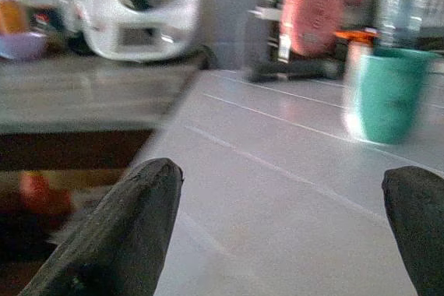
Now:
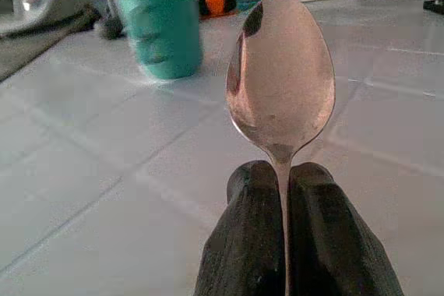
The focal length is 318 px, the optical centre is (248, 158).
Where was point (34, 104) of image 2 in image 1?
[247, 143]
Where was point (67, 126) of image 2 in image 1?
[317, 176]
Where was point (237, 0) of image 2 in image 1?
hidden
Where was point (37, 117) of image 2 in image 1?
[267, 159]
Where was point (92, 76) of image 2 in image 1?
[281, 121]
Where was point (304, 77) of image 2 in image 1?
out of view
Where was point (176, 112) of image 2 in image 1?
hidden
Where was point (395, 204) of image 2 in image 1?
out of view
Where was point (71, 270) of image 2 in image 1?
out of view
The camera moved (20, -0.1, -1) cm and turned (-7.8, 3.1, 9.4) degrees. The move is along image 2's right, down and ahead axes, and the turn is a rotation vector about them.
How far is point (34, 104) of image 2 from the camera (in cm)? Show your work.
In image 1: (247, 143)
Lens distortion: small
With the camera's turn undone = (247, 143) rotated by (7.8, -3.1, -9.4) degrees = (224, 101)
Shift in x = 224 − 34 = 190 px
Pixels from centre = 224 − 248 = -24 px
Depth = (focal length × move right − pixels from centre × move ahead) ÷ shift = (318 × 20 − (-24) × (-1)) ÷ 190 = (6360 − 24) ÷ 190 = 6336 ÷ 190 = 33.3 cm
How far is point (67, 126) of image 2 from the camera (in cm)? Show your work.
In image 1: (317, 176)
Lens distortion: small
With the camera's turn undone = (317, 176) rotated by (7.8, -3.1, -9.4) degrees = (298, 123)
Shift in x = 298 − 67 = 231 px
Pixels from centre = 298 − 248 = 50 px
Depth = (focal length × move right − pixels from centre × move ahead) ÷ shift = (318 × 20 − 50 × (-1)) ÷ 231 = (6360 − (-50)) ÷ 231 = 6410 ÷ 231 = 27.7 cm
